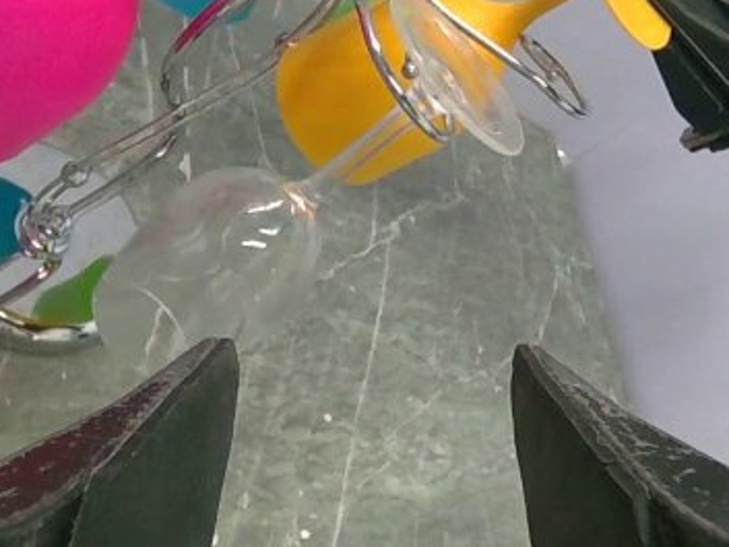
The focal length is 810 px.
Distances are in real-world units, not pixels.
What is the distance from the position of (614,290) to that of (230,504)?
0.690 metres

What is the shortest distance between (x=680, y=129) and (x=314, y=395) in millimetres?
681

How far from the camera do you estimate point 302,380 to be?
627 millimetres

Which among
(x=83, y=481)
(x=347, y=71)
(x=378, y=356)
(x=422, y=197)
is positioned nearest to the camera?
(x=83, y=481)

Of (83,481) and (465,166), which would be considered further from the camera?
(465,166)

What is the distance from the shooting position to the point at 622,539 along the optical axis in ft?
0.292

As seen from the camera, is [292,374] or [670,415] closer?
[292,374]

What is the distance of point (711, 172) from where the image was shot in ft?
3.278

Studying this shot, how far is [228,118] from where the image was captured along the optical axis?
0.701 metres

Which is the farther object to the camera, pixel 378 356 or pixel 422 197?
pixel 422 197

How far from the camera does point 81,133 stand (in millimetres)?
587

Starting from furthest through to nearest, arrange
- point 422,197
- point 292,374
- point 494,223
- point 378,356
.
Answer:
1. point 494,223
2. point 422,197
3. point 378,356
4. point 292,374

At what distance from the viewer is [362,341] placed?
69.1cm

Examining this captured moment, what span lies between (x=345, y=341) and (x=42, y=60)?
0.432m

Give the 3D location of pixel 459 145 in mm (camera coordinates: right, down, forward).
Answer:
(113, -152, 955)

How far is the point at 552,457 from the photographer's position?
0.117 metres

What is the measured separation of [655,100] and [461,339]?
1.676 ft

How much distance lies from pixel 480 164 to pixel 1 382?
25.04 inches

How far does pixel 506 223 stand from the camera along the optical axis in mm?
945

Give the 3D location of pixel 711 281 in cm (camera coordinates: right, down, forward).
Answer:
(42.1, 1.0, 96.8)

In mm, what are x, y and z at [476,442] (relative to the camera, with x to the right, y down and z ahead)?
(102, 154, 736)

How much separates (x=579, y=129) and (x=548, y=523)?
106.9 centimetres

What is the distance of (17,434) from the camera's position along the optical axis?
1.527ft
